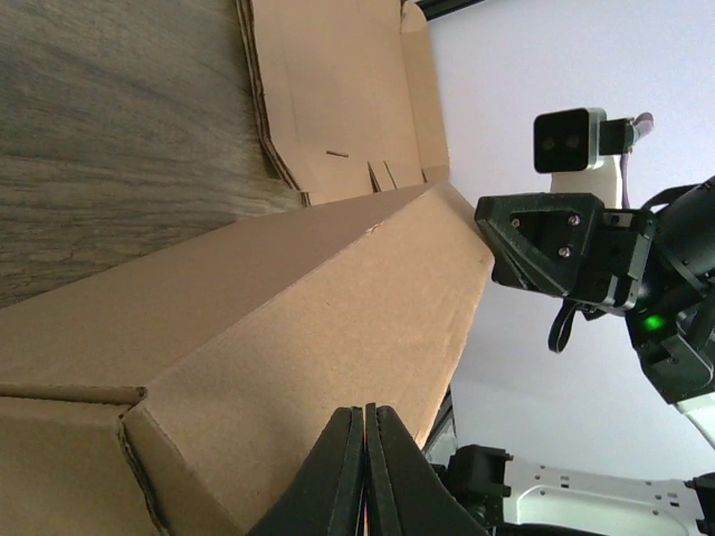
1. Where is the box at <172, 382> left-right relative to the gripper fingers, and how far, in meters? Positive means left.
+0.037
